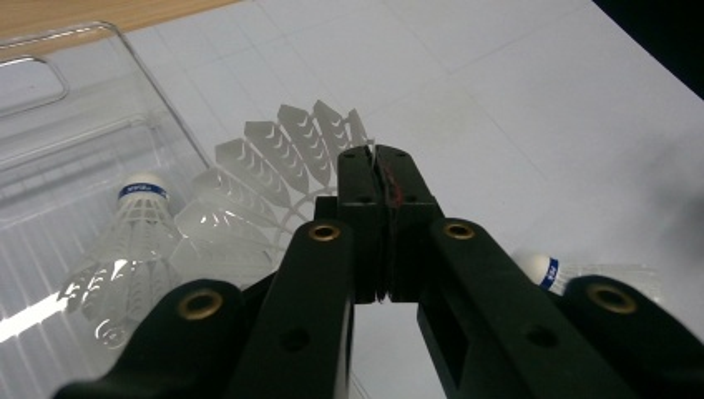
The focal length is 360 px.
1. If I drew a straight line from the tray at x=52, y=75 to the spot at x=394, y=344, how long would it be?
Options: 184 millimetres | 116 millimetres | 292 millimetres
292 millimetres
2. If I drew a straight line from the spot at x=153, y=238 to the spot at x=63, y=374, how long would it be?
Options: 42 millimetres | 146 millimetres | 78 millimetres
78 millimetres
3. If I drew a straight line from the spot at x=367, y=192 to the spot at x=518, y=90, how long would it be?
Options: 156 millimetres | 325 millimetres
325 millimetres
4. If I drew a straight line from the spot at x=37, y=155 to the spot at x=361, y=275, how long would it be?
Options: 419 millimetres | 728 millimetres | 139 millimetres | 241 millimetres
241 millimetres
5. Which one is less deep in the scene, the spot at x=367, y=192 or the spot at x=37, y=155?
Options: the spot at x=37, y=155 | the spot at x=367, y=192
the spot at x=367, y=192
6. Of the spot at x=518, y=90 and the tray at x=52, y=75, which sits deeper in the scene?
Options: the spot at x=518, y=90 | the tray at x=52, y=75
the spot at x=518, y=90
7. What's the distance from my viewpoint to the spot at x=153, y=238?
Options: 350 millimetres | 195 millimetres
195 millimetres
